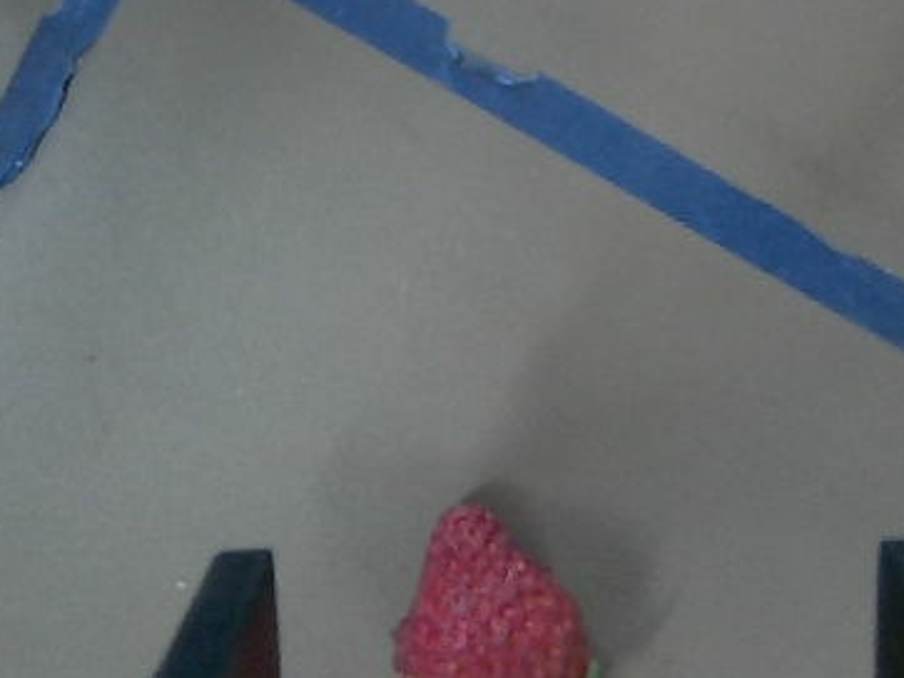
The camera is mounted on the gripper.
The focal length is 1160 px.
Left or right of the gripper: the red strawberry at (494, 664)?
That's left.
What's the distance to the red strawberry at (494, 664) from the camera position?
173 mm.
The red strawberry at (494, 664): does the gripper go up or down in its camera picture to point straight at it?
Move the hand down.
